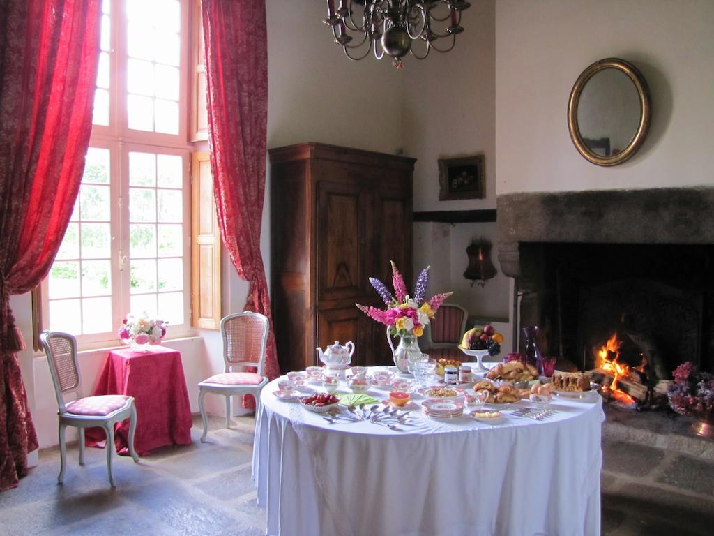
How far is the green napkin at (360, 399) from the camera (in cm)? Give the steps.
Opposite edges: (338, 400), (378, 400)
Physical span: about 18.2 cm
Apparent span = 378 - 338 = 40 px
Focal length: about 610 px
Depth = focal length * physical span / apparent span = 610 * 18.2 / 40 = 277.6 cm
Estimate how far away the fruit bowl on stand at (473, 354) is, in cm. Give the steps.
Opposite edges: (461, 350), (488, 350)
Physical span: about 14.6 cm
Apparent span = 488 - 461 = 27 px
Depth = focal length * physical span / apparent span = 610 * 14.6 / 27 = 329.9 cm
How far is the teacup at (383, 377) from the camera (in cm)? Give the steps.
Opposite edges: (372, 377), (392, 377)
Physical span: about 10.4 cm
Apparent span = 392 - 372 = 20 px
Depth = focal length * physical span / apparent span = 610 * 10.4 / 20 = 317.2 cm
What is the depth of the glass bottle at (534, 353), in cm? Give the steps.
Opposite edges: (532, 326), (539, 374)
Physical span: about 26.3 cm
Apparent span = sqrt((539 - 532)^2 + (374 - 326)^2) = 49 px
Depth = focal length * physical span / apparent span = 610 * 26.3 / 49 = 327.4 cm
